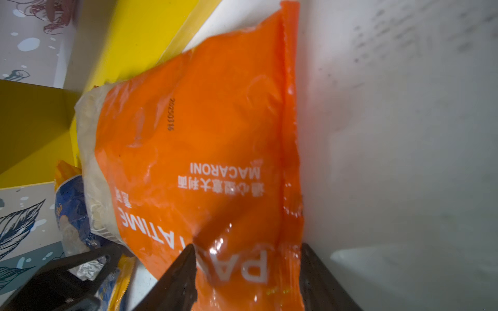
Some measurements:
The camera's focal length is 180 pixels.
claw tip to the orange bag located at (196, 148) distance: 2.3 inches
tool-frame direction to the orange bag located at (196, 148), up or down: up
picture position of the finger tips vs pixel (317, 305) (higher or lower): higher
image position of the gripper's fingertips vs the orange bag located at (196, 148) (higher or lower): lower
